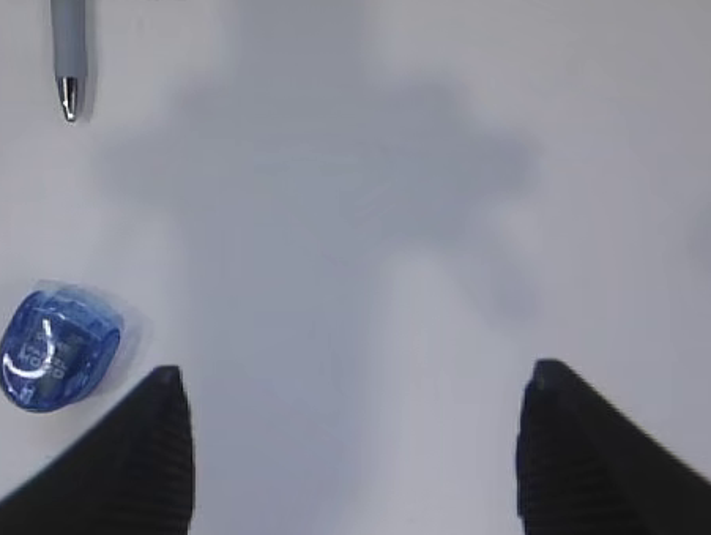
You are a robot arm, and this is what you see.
[INFO] the point at <30, 488> observed depth: 0.085 m.
[INFO] farther object (the point at <43, 253> | the point at <631, 523>): The point at <43, 253>.
[INFO] real distance the point at <256, 240> to the point at <631, 523>: 0.233 m.
[INFO] spatial distance the point at <43, 253> to the point at <710, 294>: 0.255 m.
